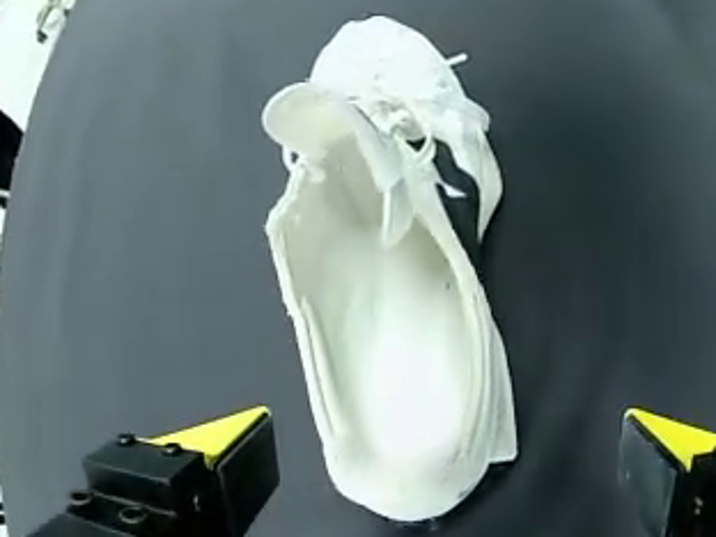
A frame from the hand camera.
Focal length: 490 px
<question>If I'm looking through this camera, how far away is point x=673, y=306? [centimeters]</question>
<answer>23.1</answer>
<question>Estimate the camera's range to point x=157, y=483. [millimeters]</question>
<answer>73</answer>
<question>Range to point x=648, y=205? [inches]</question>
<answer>9.8</answer>
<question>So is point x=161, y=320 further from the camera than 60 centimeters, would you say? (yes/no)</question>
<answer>No.</answer>
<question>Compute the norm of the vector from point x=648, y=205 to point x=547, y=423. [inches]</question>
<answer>5.7</answer>
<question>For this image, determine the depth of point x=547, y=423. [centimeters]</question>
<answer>23.8</answer>
